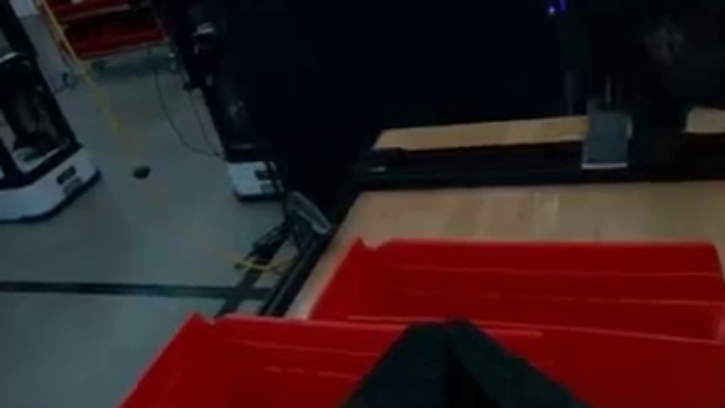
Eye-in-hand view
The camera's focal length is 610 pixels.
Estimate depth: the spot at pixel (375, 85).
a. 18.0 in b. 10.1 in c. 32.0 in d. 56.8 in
d. 56.8 in
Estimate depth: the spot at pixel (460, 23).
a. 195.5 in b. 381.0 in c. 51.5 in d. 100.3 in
c. 51.5 in
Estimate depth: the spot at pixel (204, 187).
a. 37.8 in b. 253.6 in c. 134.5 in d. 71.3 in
c. 134.5 in
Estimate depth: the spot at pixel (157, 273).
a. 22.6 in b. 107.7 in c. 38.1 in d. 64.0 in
b. 107.7 in
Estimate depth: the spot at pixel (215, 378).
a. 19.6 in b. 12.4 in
a. 19.6 in
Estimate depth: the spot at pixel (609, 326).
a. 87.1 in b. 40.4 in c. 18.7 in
c. 18.7 in
